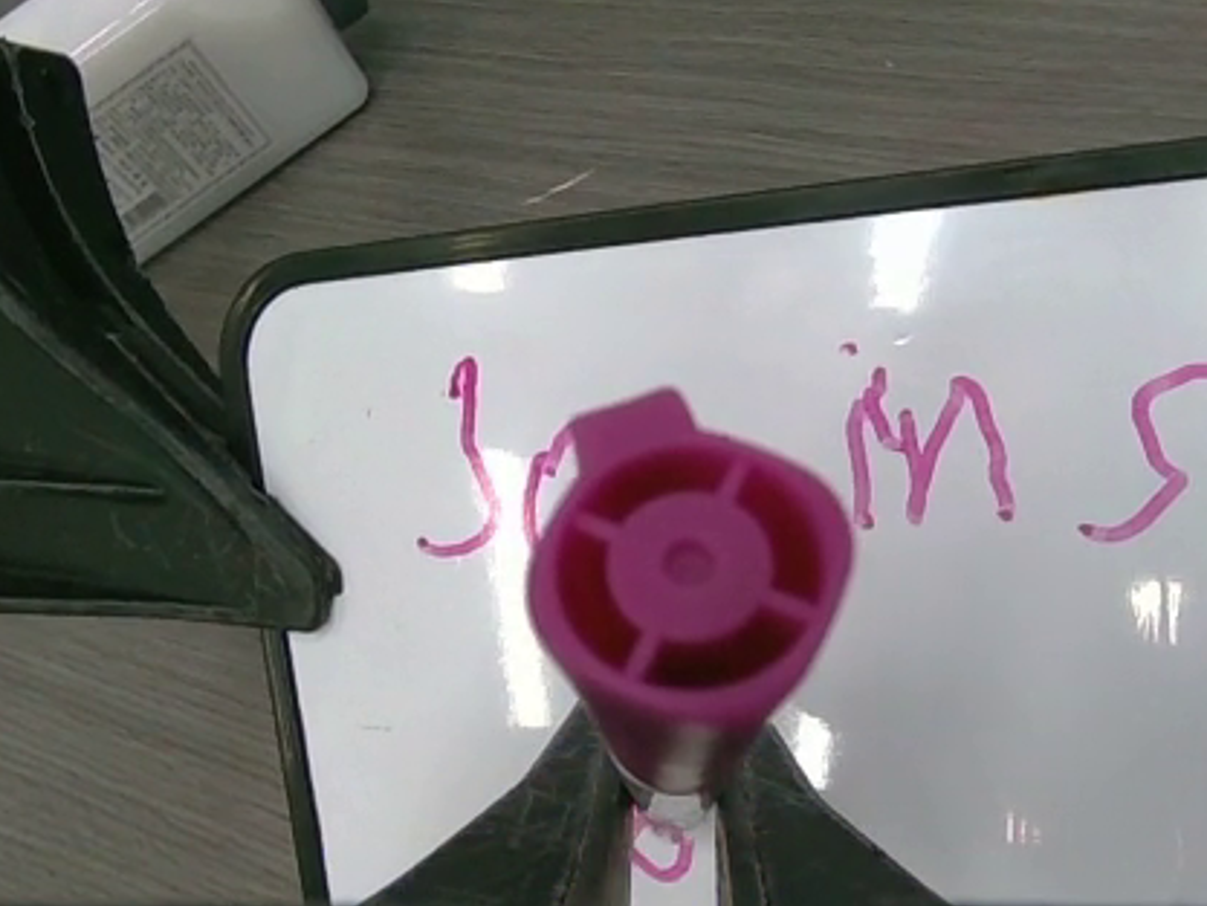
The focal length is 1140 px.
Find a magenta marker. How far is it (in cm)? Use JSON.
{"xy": [696, 557], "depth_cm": 6.0}
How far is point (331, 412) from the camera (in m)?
0.205
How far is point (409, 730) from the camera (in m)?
0.214
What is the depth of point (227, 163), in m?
0.396
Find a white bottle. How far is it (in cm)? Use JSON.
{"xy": [201, 21], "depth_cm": 35.6}
